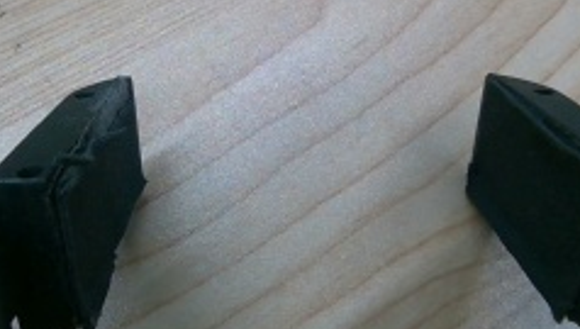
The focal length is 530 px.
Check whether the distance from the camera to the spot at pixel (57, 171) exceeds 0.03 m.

yes

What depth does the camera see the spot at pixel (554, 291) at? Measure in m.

The depth is 0.079 m.

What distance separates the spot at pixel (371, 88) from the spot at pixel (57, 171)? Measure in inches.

Around 2.8 in, point to point.

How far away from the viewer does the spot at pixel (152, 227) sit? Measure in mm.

Roughly 104 mm.

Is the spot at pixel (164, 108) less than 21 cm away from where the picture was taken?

yes

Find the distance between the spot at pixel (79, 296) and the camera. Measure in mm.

Depth: 70 mm.

